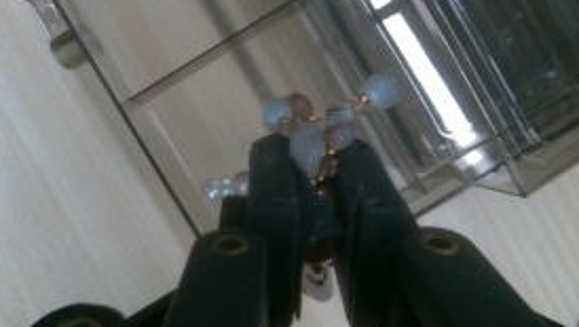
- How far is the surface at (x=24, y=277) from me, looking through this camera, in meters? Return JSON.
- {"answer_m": 0.218}
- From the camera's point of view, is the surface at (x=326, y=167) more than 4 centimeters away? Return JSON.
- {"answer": true}
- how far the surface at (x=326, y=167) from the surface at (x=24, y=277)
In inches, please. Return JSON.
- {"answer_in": 7.5}
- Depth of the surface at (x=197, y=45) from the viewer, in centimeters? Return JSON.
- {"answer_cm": 21.8}
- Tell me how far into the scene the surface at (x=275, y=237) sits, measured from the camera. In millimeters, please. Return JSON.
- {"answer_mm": 78}
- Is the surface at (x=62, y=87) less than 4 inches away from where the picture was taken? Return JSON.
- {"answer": false}
